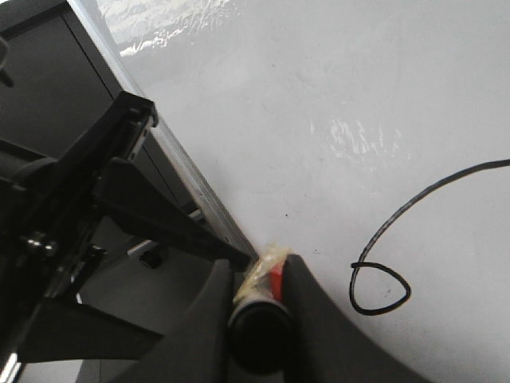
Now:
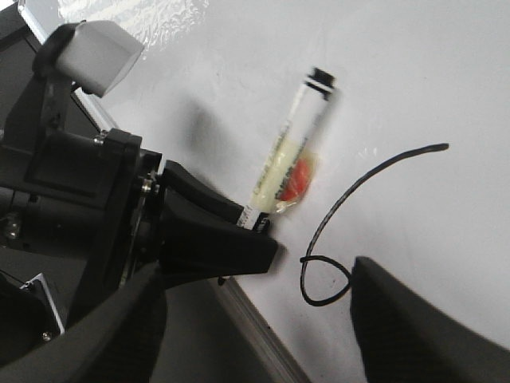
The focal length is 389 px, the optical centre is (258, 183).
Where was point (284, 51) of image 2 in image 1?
[352, 46]
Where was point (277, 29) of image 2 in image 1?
[347, 23]
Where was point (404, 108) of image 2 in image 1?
[490, 116]
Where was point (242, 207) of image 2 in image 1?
moved
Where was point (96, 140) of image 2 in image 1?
moved
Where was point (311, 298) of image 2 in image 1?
[361, 307]
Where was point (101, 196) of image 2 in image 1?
moved
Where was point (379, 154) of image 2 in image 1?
[456, 163]
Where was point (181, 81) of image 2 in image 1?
[231, 69]
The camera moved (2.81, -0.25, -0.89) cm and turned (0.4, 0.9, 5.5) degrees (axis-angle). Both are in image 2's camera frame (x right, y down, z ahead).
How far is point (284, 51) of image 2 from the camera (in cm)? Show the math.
Same point in image 1: (352, 46)
Lens distortion: small
Corrected for the turn = (352, 46) rotated by (-0.4, -0.9, -5.5) degrees = (332, 41)
Shift in x = 332 - 284 = 48 px
Pixels from centre = 332 - 258 = 74 px
Depth = (focal length * move right - pixels from centre * move ahead) / shift = (389 * 2.81 - 74 * (-0.89)) / 48 = (1093.09 - (-65.86)) / 48 = 1158.95 / 48 = 24.1 cm
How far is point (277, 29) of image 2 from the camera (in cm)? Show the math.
Same point in image 1: (347, 23)
Lens distortion: small
Corrected for the turn = (347, 23) rotated by (-0.4, -0.9, -5.5) degrees = (325, 19)
Shift in x = 325 - 277 = 48 px
Pixels from centre = 325 - 258 = 67 px
Depth = (focal length * move right - pixels from centre * move ahead) / shift = (389 * 2.81 - 67 * (-0.89)) / 48 = (1093.09 - (-59.63)) / 48 = 1152.72 / 48 = 24.0 cm
